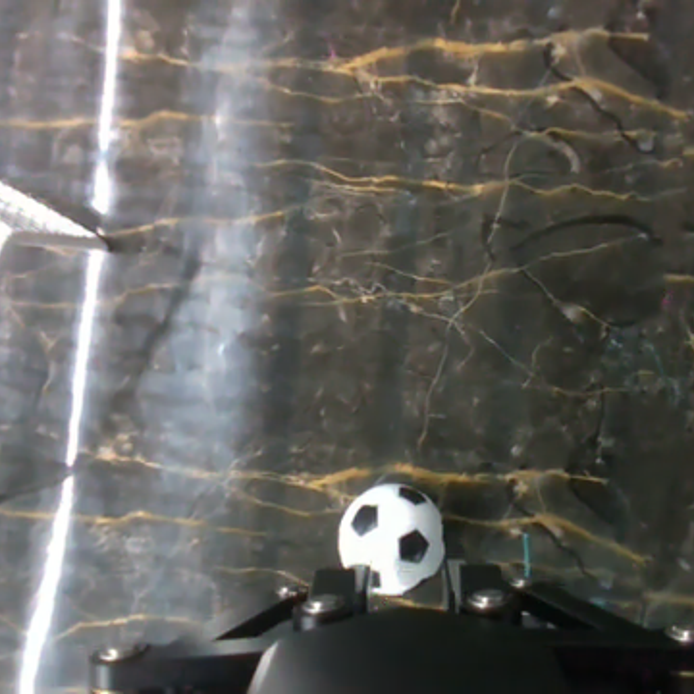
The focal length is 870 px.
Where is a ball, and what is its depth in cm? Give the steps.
Position in the image: (392, 542)
Endpoints: (355, 500), (430, 575)
Apparent span = sqrt((430 - 355)^2 + (575 - 500)^2) = 106 px
Real span ≈ 3.3 cm
Depth = focal length * real span / apparent span = 870 * 3.3 / 106 = 27.1 cm
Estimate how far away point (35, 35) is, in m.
0.325
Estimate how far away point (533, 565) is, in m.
0.299
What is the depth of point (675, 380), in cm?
28.8
